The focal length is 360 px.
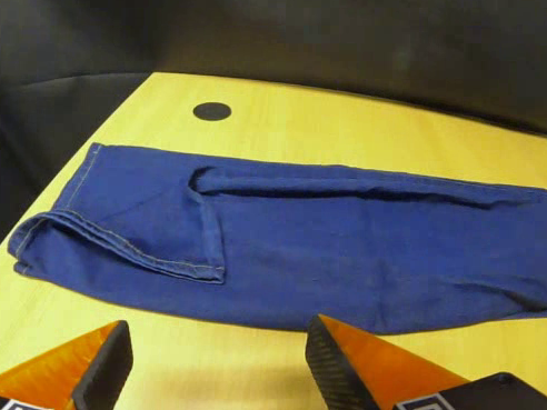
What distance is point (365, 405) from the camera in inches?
3.24

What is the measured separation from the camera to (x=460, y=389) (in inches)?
2.99

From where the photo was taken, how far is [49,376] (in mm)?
79

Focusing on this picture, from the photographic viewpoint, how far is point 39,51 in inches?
13.29

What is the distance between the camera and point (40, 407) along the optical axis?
0.06 meters

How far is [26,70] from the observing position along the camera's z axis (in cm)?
35.1

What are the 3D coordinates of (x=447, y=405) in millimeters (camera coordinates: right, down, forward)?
(48, 58, 70)

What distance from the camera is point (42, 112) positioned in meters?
0.40

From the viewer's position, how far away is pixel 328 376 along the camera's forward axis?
4.53 inches

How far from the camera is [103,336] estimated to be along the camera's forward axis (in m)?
0.11
